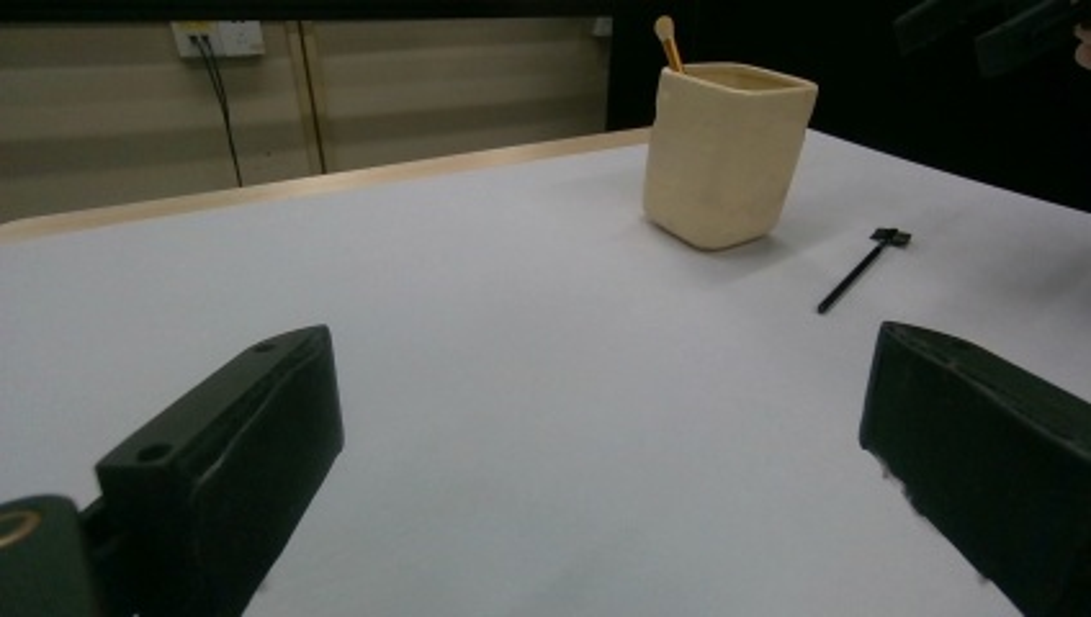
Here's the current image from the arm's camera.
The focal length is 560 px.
**Question:** In this image, is the cup narrower than 6 centimetres? Write 1 for yes and 0 for no.
**Answer:** 0

**Question:** What is the distance between the camera and the cup in centimeters?
**Answer:** I'd estimate 33.6 centimetres.

